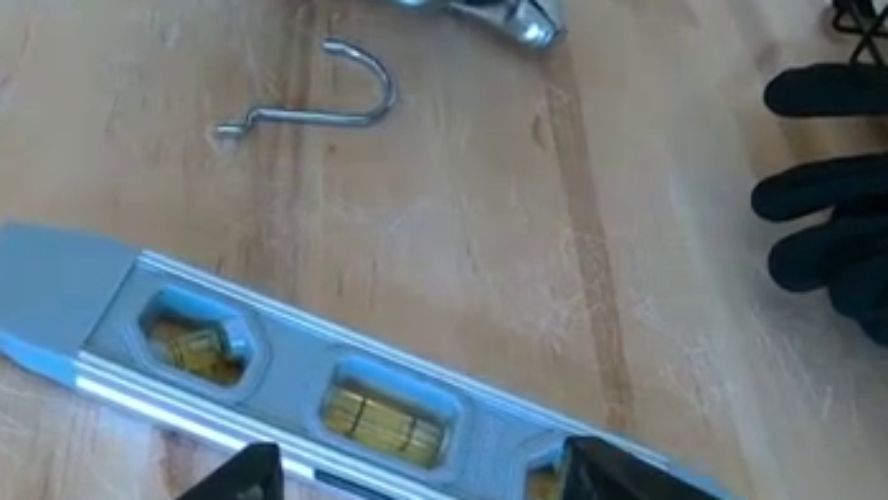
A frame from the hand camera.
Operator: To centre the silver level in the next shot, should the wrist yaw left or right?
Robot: left
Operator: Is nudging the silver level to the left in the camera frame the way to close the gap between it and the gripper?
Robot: no
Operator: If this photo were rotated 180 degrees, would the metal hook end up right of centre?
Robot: yes
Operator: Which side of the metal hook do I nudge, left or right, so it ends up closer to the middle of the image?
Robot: left
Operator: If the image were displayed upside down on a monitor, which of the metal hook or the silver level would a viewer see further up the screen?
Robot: the silver level
